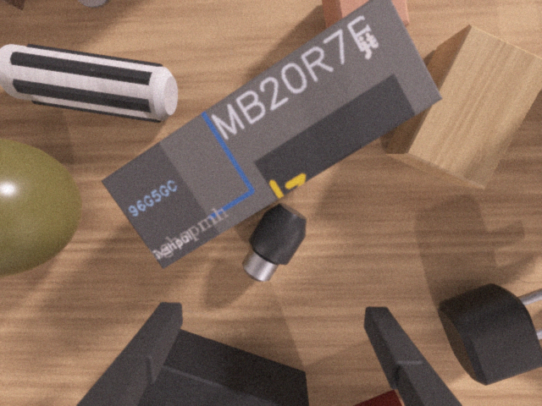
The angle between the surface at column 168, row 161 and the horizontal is 0 degrees.
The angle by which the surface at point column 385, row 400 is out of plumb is 0 degrees.
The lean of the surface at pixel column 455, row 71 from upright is 89 degrees.
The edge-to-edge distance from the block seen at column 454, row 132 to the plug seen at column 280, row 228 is 4.7 centimetres.
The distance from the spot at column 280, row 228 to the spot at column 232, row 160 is 5.6 centimetres.
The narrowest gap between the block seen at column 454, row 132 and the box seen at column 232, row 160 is 1.3 centimetres.
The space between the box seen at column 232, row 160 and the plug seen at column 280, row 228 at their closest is 0.9 centimetres.
